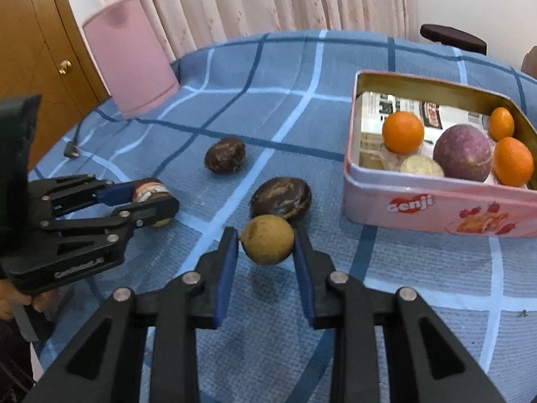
Ignore everything else; how wide is the small round tan fruit seen at <266, 234>, in centimeters? Format: JSON Answer: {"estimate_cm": 2.6}
The dark brown fruit seen at <281, 201> — depth, in centimeters? Format: JSON Answer: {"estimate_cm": 14.2}
Estimate depth: the pink tin. [centimeters] Format: JSON Answer: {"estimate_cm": 10.4}
At what distance from the camera does the small round tan fruit seen at <266, 234> appear, in centimeters? Format: JSON Answer: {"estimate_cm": 10.7}
